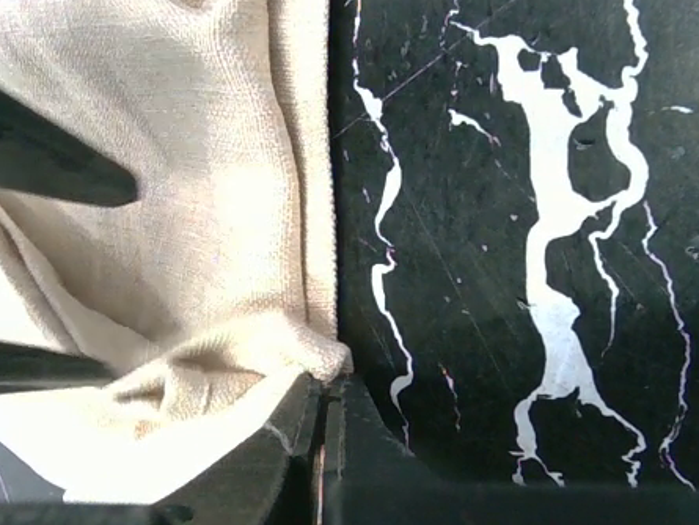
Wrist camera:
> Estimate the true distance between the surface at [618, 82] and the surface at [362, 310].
2.7 in.
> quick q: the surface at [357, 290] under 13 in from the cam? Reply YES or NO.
YES.
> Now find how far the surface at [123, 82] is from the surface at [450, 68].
3.4 in.
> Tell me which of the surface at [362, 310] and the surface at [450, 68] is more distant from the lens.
The surface at [362, 310].
